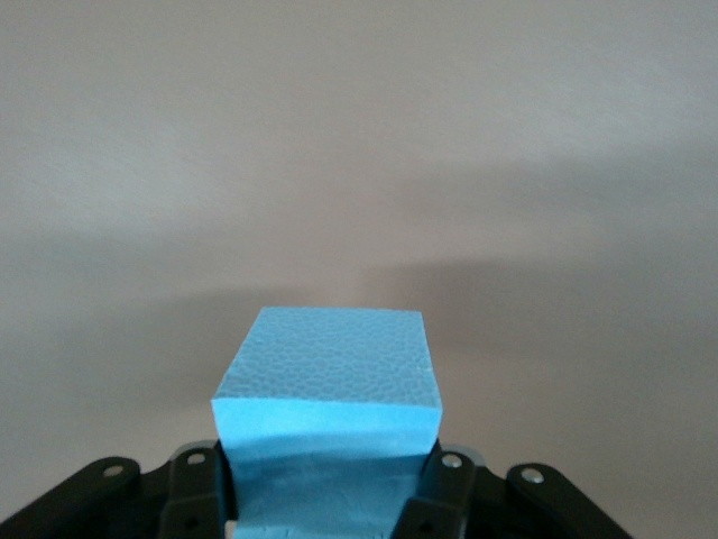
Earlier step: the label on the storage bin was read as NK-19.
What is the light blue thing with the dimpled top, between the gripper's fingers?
A foam-like block
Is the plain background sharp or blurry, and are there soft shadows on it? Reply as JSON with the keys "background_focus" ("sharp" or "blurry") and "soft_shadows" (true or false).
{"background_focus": "blurry", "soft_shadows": true}
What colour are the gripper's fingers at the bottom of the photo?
Black
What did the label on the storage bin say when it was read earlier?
NK-19
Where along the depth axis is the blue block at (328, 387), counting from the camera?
0.118 m
